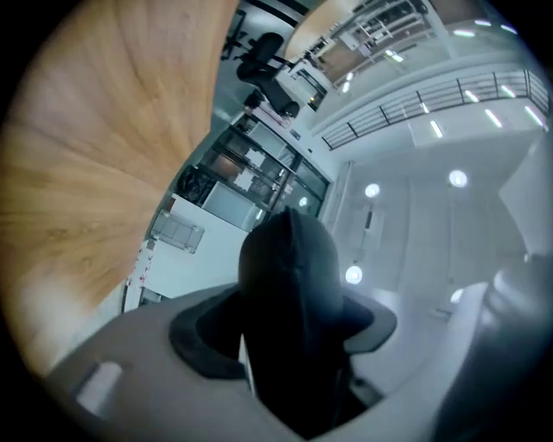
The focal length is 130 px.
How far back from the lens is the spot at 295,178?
About 417.1 centimetres.
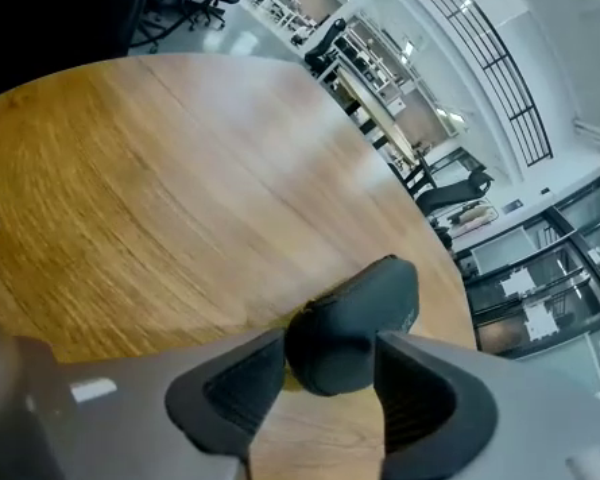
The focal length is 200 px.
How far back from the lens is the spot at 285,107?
About 28.3 centimetres.
